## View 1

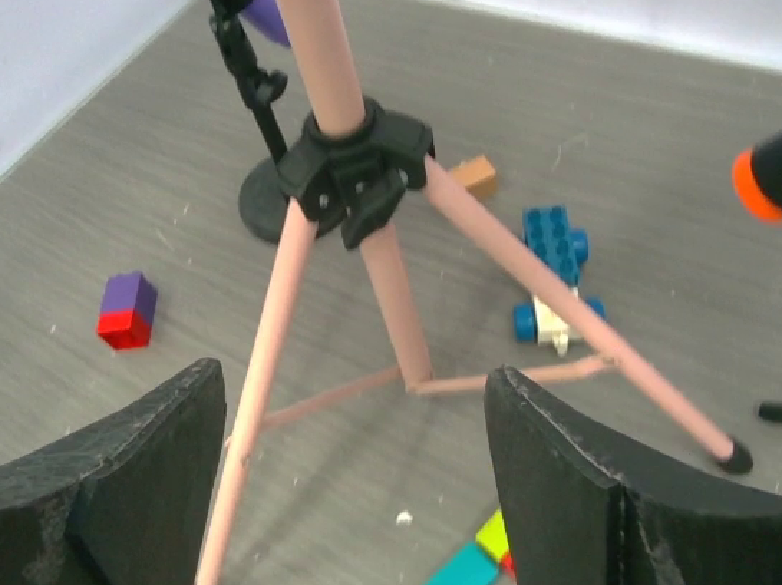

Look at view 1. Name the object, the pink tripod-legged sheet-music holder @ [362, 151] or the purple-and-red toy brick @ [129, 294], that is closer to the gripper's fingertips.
The pink tripod-legged sheet-music holder
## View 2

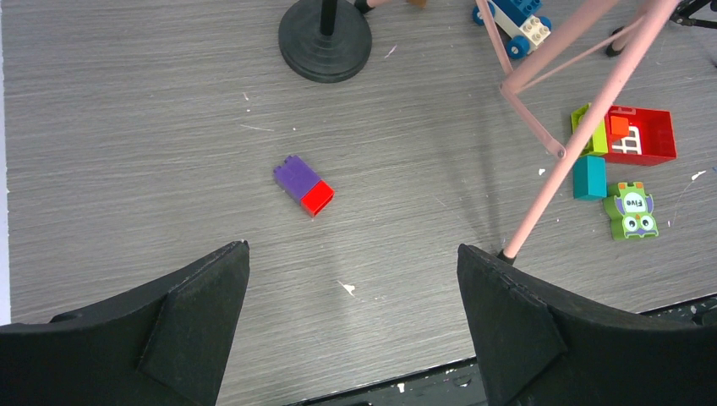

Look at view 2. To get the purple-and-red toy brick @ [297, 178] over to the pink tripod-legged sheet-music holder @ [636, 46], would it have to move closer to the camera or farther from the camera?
Closer
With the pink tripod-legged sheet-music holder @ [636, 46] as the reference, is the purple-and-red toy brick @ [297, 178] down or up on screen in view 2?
Down
